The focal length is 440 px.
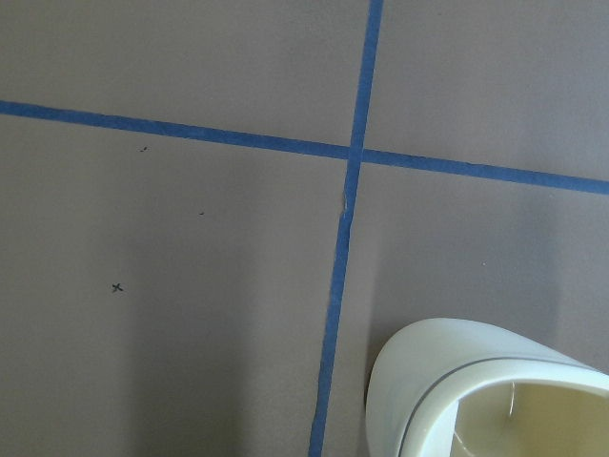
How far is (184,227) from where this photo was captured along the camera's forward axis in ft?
1.11

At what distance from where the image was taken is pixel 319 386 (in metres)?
0.34

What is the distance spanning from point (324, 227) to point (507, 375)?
16.8 cm

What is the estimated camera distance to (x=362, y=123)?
0.34 metres

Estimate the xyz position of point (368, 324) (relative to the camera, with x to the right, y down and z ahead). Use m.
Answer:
(0.050, 0.075, 0.342)

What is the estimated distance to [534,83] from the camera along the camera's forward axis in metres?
0.34

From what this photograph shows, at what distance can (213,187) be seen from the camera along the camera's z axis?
337 mm

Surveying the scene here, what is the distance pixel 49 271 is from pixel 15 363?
0.08 meters

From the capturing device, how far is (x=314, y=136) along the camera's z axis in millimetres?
337

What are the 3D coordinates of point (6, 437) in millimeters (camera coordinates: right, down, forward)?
(-231, 162, 340)

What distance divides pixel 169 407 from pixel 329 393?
0.12 m

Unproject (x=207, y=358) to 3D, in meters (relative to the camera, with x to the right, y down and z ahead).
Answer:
(-0.075, 0.100, 0.341)

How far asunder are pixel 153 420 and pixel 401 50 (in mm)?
343

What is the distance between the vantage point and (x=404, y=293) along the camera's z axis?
0.34 metres

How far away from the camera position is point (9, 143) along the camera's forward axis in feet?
1.10

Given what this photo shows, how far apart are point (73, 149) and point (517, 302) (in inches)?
14.25

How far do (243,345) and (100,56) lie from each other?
0.25 m

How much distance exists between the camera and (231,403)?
1.123 ft
